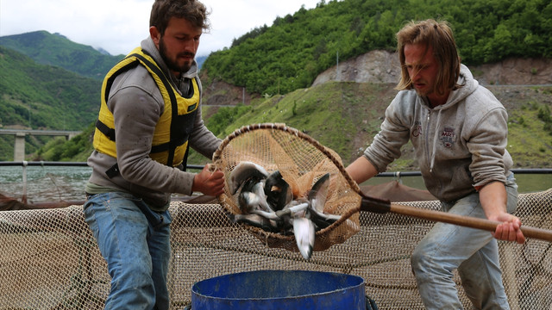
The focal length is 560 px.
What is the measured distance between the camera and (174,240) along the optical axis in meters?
4.52

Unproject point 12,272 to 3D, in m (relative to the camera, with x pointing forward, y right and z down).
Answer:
(4.47, -2.09, 0.93)

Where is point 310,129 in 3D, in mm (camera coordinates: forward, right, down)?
(59094, 3666, -2670)

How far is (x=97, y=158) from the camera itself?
3189mm

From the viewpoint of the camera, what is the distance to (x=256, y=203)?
10.8ft

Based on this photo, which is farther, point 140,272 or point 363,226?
point 363,226

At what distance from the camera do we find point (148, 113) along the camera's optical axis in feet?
9.61

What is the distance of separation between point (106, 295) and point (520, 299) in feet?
11.0

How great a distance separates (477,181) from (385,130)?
752 mm

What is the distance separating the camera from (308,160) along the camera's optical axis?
138 inches

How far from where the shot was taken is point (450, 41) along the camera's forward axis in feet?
10.5

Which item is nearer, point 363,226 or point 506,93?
point 363,226

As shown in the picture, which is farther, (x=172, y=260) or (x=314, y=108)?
(x=314, y=108)

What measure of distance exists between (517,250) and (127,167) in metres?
3.43

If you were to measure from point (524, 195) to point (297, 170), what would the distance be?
7.98ft

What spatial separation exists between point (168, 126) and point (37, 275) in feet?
7.04

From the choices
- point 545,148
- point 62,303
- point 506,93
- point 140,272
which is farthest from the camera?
point 506,93

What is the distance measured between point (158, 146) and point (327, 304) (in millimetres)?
1286

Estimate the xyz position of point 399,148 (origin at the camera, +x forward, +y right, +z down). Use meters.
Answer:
(3.84, 0.84, -0.04)

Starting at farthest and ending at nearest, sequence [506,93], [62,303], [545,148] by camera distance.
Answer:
1. [506,93]
2. [545,148]
3. [62,303]

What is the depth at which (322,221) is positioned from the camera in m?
3.22

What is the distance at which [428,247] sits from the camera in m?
3.15

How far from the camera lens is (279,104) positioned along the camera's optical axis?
239 feet
